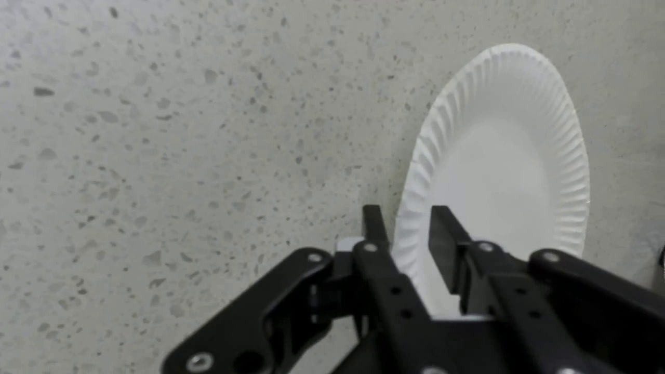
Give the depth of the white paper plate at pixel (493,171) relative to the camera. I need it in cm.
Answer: 22.7
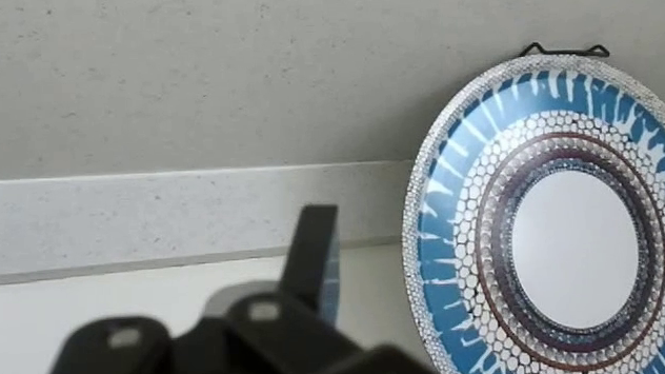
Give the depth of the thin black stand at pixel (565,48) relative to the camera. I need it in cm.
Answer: 81.6
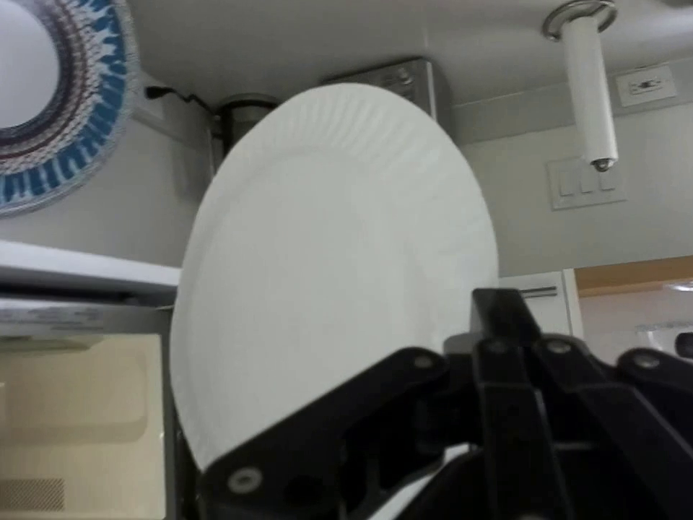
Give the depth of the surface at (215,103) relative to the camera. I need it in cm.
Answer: 123.7
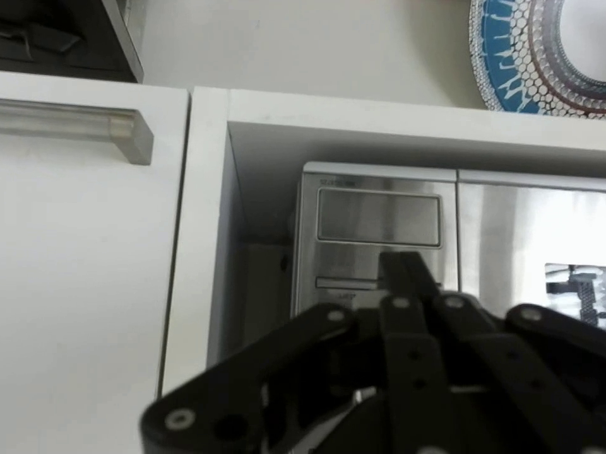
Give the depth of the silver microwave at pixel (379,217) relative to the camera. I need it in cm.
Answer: 25.1
